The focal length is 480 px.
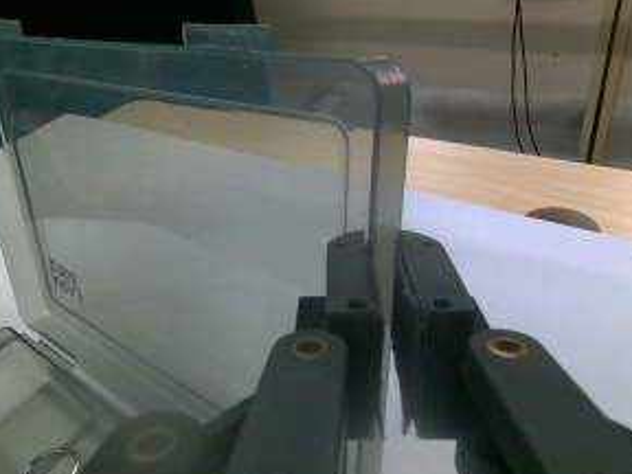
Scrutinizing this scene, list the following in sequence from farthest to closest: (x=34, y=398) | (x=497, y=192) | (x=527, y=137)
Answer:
(x=527, y=137) > (x=497, y=192) > (x=34, y=398)

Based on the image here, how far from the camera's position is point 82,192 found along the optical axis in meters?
0.197

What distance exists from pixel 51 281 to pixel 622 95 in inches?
55.96

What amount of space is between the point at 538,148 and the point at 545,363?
1.532m

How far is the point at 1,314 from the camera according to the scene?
0.308 m

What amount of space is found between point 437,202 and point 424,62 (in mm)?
1243

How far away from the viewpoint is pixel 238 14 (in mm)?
1233

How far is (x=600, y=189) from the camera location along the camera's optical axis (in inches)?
12.71

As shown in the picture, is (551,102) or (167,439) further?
(551,102)

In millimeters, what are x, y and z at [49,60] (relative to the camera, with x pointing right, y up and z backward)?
(-97, 64, -178)

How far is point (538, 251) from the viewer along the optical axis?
0.853 feet

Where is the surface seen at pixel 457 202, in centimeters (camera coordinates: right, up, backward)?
(9.3, 2.2, -30.7)

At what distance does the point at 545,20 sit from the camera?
1198mm

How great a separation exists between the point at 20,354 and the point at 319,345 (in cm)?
22.5

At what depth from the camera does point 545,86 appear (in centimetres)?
130.2

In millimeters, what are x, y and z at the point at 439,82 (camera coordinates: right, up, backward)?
(378, 470, -1436)

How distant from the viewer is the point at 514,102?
1363 mm

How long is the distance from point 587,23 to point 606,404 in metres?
1.273

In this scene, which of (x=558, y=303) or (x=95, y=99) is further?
(x=558, y=303)

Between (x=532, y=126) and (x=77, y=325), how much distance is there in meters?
1.431

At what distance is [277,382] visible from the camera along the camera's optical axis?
0.061 meters

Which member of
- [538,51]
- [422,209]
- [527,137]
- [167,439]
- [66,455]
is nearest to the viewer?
[167,439]

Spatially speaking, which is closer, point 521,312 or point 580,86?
point 521,312
